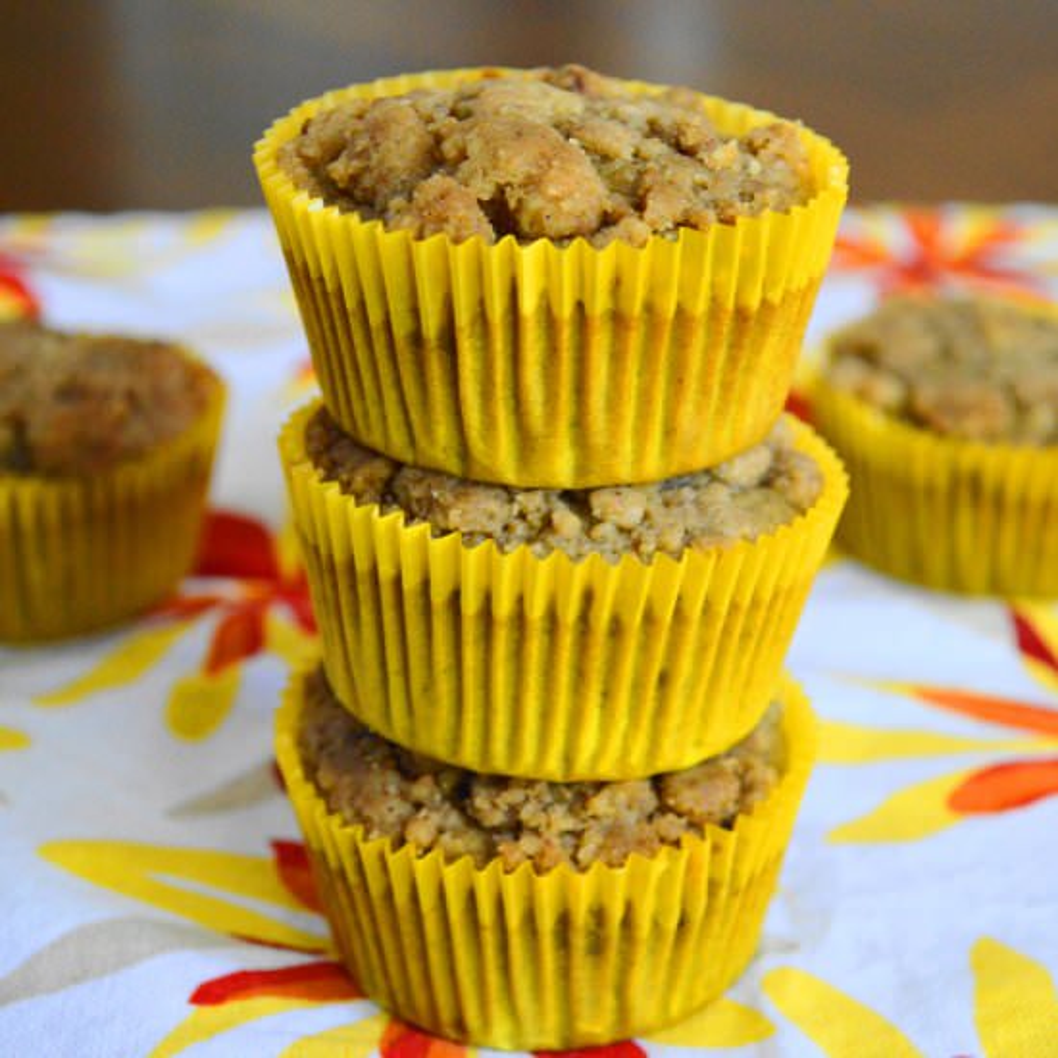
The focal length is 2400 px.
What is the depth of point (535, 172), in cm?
27.7
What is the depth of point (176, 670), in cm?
39.7
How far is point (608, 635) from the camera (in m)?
0.290
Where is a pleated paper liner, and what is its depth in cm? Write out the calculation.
Pixel: (554, 329)
Edge pixels: (306, 318), (797, 335)
Size in the image = sqrt((797 - 306)**2 + (335 - 318)**2) = 491 px
Physical size ~ 5.8 cm
Distance = focal length * physical size / size in the image = 2400 * 5.8 / 491 = 28.4 cm
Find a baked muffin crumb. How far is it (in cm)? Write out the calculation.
Pixel: (545, 162)
Edge pixels: (283, 154), (806, 166)
Size in the image = sqrt((806 - 283)**2 + (166 - 154)**2) = 523 px
Physical size ~ 6.2 cm
Distance = focal length * physical size / size in the image = 2400 * 6.2 / 523 = 28.5 cm
